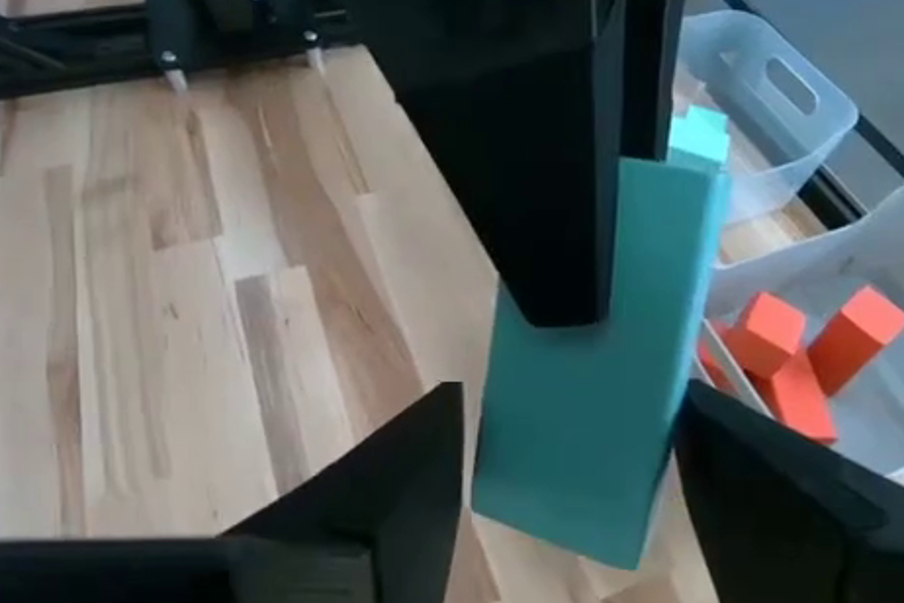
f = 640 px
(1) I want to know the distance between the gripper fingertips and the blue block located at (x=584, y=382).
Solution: 14mm
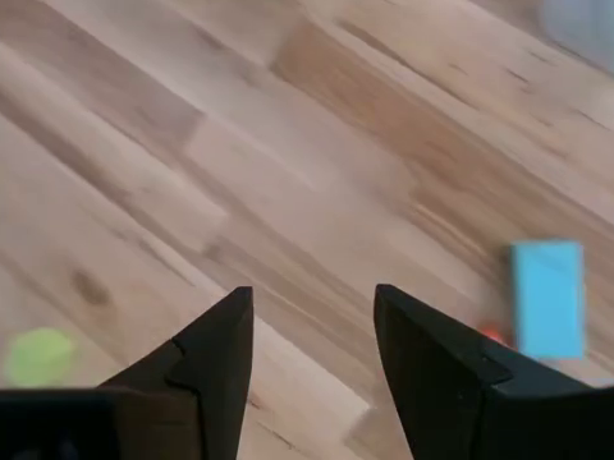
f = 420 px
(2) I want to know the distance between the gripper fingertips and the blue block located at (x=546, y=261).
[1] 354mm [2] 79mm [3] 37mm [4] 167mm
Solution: [4]
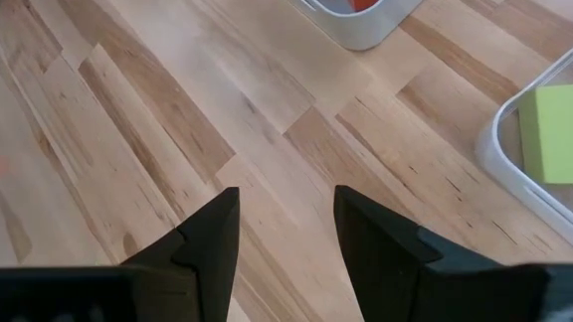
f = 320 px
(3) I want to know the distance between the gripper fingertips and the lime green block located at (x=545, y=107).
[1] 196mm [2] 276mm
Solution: [1]
